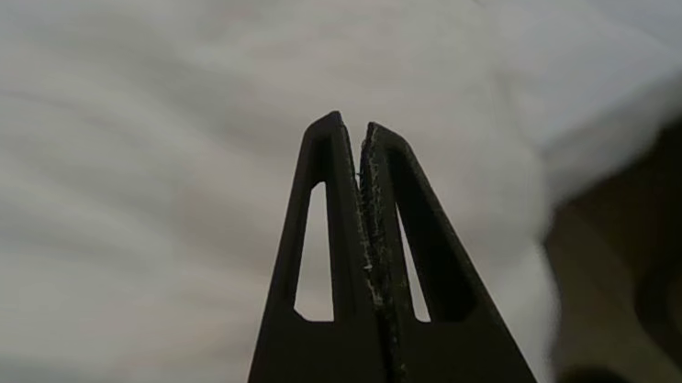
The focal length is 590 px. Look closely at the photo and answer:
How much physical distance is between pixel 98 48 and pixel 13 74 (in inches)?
1.21

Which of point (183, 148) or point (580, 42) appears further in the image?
point (580, 42)

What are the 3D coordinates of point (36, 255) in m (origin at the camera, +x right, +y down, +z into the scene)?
(-0.106, 0.022, 0.202)

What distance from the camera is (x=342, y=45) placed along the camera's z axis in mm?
228

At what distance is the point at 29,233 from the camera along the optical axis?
7.97 inches

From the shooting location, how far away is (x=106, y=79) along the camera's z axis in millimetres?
206

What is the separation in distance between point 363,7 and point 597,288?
2.389 ft

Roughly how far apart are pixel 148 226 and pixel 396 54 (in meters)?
0.116

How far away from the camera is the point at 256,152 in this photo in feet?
0.702

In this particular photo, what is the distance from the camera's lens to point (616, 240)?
33.58 inches

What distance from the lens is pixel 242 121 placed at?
21.4 centimetres

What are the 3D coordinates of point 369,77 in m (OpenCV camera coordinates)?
(0.011, -0.044, 0.229)

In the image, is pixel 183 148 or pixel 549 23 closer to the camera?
pixel 183 148

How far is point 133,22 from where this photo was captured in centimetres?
20.9

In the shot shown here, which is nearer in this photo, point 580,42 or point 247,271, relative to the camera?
point 247,271

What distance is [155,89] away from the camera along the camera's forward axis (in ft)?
0.684

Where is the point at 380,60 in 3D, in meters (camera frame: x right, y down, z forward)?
(0.015, -0.051, 0.232)

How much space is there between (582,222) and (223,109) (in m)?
0.759

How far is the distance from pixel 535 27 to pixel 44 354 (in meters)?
0.259

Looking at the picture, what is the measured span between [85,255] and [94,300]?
0.052ft

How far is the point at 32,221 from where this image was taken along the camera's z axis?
203 millimetres
